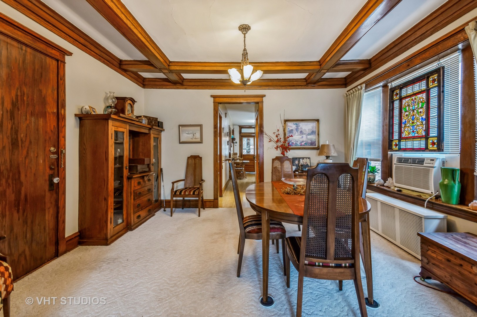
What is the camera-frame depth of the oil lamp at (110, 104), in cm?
272.0
